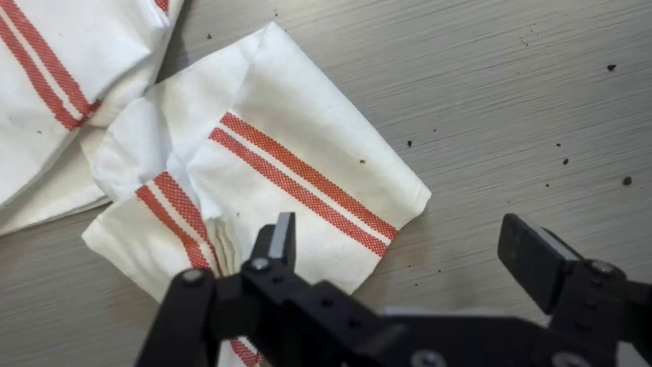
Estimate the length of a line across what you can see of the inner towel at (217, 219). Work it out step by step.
True size ≈ 17.7 cm
Endpoints: (143, 289), (347, 99)
Apparent size = √((347 − 143)² + (289 − 99)²) = 279 px
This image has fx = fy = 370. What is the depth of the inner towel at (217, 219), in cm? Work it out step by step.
Distance = focal length × true size ÷ apparent size = 370 × 17.7 ÷ 279 = 23.5 cm
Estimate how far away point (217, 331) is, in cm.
10.9
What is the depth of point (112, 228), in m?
0.226
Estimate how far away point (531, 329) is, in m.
0.093
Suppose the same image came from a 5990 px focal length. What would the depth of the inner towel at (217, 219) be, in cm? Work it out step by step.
Distance = focal length × true size ÷ apparent size = 5990 × 17.7 ÷ 279 = 380.0 cm
